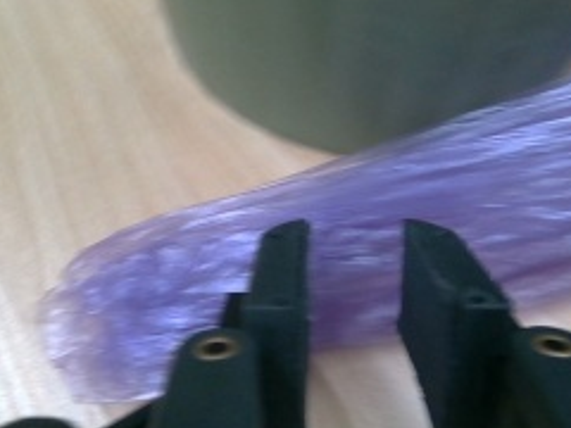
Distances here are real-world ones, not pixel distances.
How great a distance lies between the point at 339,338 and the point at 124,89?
117 millimetres

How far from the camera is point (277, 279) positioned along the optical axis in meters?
0.081

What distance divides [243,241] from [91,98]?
0.083 metres

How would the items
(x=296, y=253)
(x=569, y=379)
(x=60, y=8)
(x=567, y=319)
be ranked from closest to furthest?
(x=569, y=379) → (x=296, y=253) → (x=567, y=319) → (x=60, y=8)

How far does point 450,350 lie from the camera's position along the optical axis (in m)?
0.073

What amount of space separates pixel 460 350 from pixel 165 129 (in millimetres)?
130

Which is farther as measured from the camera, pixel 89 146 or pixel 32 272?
pixel 89 146

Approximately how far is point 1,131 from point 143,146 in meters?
0.046

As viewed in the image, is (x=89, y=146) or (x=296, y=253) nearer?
(x=296, y=253)

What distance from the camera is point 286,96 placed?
0.156 m

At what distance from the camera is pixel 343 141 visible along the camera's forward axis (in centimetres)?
16.5

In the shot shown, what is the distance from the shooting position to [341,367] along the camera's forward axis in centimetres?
13.3

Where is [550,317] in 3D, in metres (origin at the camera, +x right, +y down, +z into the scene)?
(0.072, 0.028, 0.136)

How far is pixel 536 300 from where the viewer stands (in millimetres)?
137

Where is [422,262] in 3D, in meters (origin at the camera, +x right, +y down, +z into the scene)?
(0.023, 0.008, 0.086)

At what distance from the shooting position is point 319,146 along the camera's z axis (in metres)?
0.170

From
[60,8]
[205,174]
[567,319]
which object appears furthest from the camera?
[60,8]

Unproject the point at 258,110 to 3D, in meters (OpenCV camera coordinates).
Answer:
(-0.009, -0.033, 0.168)

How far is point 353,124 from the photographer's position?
0.157m

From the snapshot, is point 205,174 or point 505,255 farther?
point 205,174

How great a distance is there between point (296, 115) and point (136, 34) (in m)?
0.080

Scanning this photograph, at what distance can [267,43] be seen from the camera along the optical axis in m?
0.142

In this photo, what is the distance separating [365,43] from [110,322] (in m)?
0.092
